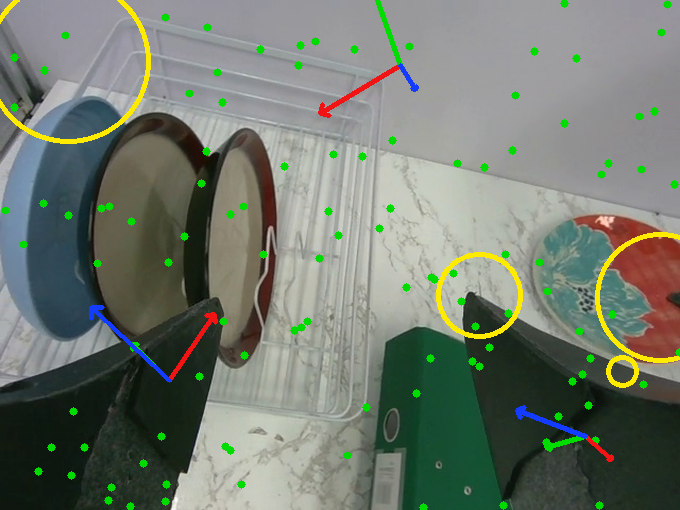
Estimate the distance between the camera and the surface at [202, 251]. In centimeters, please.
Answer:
26.9 cm
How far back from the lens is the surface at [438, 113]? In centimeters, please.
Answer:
53.7 cm
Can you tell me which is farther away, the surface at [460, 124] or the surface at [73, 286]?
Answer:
the surface at [460, 124]
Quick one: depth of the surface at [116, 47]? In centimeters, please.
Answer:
49.0 cm
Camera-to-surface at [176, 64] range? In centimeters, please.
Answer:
50.6 cm
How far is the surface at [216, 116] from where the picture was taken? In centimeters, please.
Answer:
56.7 cm
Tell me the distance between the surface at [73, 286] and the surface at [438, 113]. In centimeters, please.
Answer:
44.7 cm
